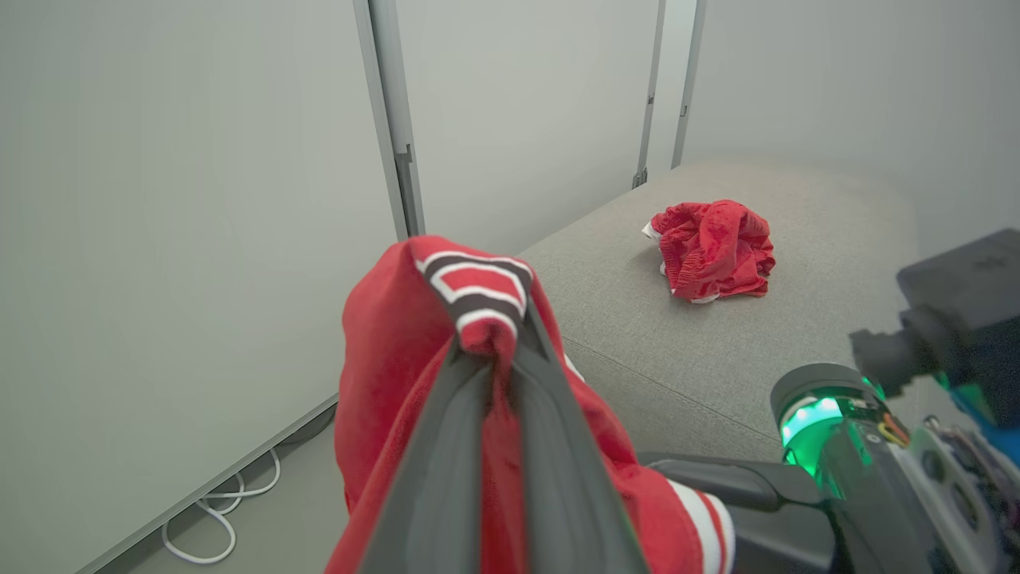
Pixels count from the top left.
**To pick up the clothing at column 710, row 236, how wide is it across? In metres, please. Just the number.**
0.112

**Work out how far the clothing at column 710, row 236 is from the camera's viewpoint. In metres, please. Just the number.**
0.434

